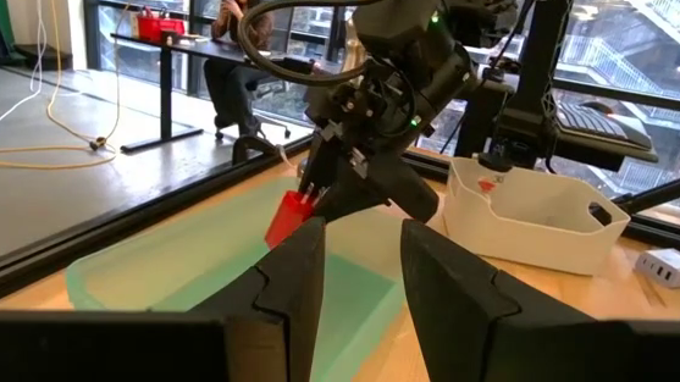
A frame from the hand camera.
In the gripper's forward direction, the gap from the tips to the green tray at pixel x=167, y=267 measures 20.8 cm.
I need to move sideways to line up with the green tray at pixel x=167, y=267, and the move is 15.4 cm to the left.
